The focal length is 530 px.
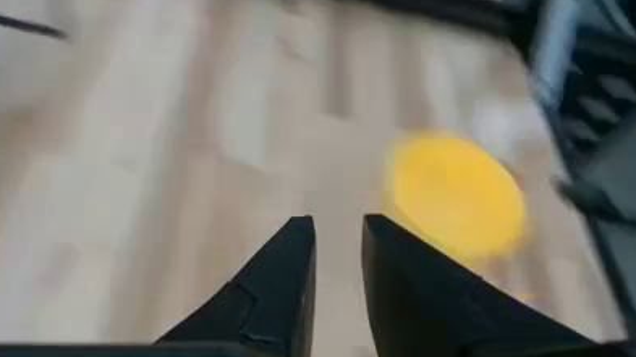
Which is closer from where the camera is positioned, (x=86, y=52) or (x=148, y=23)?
(x=86, y=52)

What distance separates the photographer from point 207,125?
0.458m

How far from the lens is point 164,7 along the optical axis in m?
0.545

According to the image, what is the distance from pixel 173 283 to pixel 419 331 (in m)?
0.311

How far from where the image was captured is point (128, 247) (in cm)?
36.6

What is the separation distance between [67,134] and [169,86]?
0.104 m

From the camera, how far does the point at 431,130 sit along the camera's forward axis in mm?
538

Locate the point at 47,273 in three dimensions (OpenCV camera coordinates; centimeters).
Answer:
(-17.8, 6.3, 33.9)

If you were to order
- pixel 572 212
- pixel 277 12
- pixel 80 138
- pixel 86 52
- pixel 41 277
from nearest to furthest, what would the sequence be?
1. pixel 41 277
2. pixel 80 138
3. pixel 86 52
4. pixel 572 212
5. pixel 277 12

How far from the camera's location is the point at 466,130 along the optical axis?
21.83 inches

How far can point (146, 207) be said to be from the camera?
390mm

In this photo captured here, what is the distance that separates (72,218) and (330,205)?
0.200 metres

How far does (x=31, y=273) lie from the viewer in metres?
0.336

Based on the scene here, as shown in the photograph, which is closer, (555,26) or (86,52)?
(86,52)

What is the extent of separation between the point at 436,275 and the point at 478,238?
0.396m

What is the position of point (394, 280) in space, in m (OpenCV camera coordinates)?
(0.012, 0.016, 0.085)

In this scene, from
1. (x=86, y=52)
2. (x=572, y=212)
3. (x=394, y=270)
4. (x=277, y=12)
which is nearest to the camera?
(x=394, y=270)

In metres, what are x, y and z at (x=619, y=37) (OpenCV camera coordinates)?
(0.420, -0.197, 0.737)

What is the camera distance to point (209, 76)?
498mm

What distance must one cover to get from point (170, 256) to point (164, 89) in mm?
172

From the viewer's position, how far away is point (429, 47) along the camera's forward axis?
63.5 cm

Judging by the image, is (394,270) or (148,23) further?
(148,23)

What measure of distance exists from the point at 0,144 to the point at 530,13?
61.1cm
